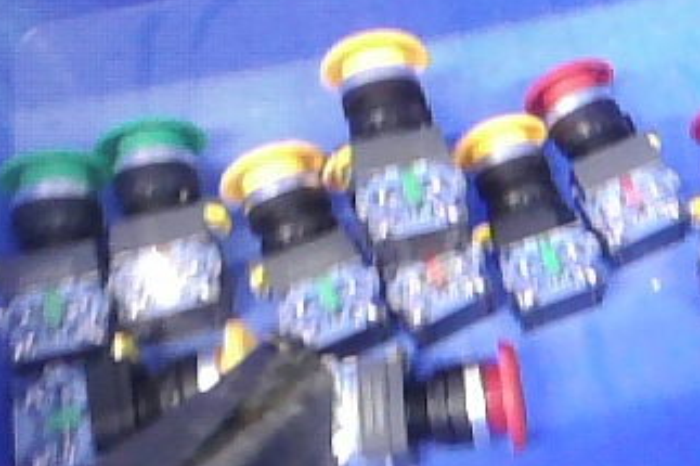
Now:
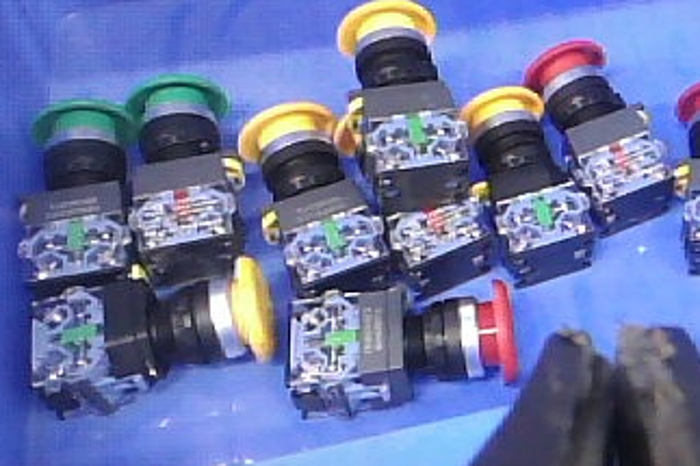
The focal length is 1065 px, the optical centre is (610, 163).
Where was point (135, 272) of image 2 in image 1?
[117, 344]
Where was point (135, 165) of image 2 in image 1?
[111, 219]
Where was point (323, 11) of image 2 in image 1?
[305, 18]
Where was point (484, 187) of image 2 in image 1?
[486, 231]
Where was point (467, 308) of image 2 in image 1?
[471, 373]
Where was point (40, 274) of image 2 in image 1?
[16, 351]
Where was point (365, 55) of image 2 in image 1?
[352, 97]
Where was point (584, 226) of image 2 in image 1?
[594, 273]
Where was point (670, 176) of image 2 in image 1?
[686, 215]
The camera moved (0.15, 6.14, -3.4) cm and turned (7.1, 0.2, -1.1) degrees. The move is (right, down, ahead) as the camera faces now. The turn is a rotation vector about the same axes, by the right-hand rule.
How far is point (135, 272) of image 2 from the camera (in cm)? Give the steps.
In image 1: (117, 344)
Lens distortion: small
Without the rotation = (117, 344) rotated by (-7.1, -0.2, 1.1) degrees = (93, 474)
Shift in y = 474 - 272 = 202 px
Pixels from centre = 474 - 163 = 311 px
Depth = (focal length × move down - pixels from centre × move ahead) / shift = (1065 × 6.14 - 311 × (-3.4)) / 202 = (6539.1 - (-1057.4)) / 202 = 7596.5 / 202 = 37.6 cm
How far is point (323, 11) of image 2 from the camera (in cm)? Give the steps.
In image 1: (305, 18)
Lens distortion: small
Without the rotation = (305, 18) rotated by (-7.1, -0.2, 1.1) degrees = (305, 145)
Shift in y = 145 - 11 = 134 px
Pixels from centre = 145 - 163 = -18 px
Depth = (focal length × move down - pixels from centre × move ahead) / shift = (1065 × 6.14 - (-18) × (-3.4)) / 134 = (6539.1 - 61.2) / 134 = 6477.9 / 134 = 48.3 cm
